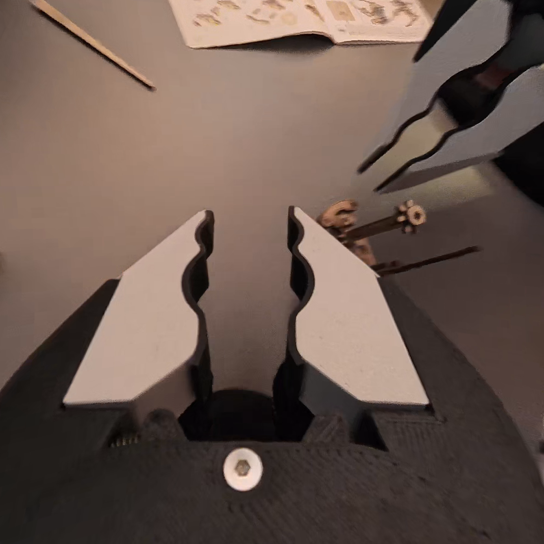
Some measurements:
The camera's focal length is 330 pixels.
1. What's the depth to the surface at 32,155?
18.6 cm
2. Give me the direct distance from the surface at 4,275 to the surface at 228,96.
19.5 cm
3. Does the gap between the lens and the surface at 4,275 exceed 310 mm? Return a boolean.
false
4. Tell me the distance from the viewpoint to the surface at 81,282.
17.9 cm
